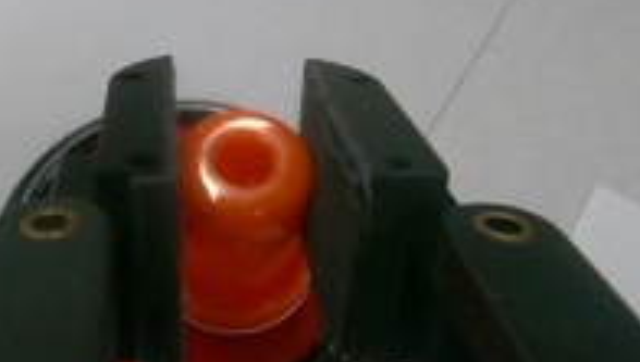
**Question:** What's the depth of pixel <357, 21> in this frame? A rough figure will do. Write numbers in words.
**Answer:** Eighteen centimetres.

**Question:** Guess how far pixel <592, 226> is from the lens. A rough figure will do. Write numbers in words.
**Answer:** Sixteen centimetres.

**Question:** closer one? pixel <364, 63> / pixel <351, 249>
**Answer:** Pixel <351, 249>.

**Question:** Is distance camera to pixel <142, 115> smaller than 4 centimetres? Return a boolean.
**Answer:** False

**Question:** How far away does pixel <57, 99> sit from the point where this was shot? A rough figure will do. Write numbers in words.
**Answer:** Fifteen centimetres.

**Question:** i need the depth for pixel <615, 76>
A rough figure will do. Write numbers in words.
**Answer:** Eighteen centimetres.

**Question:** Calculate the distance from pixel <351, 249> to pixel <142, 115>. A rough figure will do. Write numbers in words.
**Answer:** Three centimetres.

